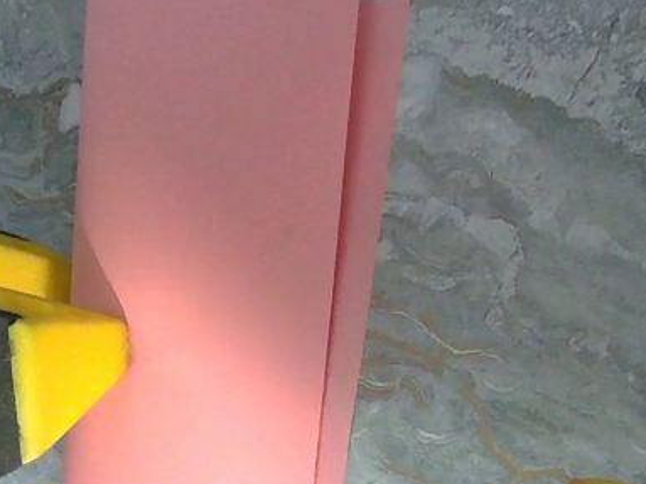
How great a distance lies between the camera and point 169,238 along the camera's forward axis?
0.177 metres

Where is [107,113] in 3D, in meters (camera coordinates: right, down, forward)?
(-0.061, -0.036, 0.185)

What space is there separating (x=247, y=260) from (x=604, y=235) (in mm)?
86

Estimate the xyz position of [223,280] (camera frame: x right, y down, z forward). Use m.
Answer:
(-0.026, 0.010, 0.173)

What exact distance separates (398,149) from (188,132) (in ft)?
0.186

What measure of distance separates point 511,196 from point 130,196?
0.101 m

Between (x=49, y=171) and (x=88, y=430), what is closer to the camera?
(x=88, y=430)

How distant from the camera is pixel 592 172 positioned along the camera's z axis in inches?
5.11

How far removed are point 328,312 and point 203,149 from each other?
0.054m

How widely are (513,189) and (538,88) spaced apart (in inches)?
0.83

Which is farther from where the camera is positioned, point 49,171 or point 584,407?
point 49,171

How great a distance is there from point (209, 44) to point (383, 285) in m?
0.077

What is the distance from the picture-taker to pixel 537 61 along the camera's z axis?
13.6cm

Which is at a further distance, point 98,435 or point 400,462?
point 98,435

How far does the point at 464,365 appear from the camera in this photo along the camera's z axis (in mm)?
146

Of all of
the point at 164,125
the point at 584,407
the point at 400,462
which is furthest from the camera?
the point at 164,125

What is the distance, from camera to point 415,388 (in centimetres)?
15.4

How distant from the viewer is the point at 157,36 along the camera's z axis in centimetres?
17.7

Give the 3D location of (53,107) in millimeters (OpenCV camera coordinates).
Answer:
(-102, -51, 247)

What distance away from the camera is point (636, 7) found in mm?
125

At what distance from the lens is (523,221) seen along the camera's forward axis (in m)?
0.138

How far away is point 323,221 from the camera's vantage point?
6.46 inches

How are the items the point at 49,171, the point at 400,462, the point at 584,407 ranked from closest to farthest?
1. the point at 584,407
2. the point at 400,462
3. the point at 49,171
